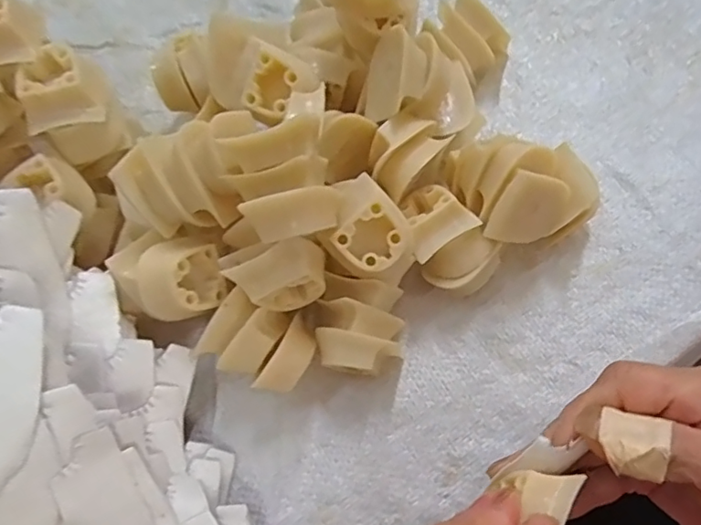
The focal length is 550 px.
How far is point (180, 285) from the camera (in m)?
0.252
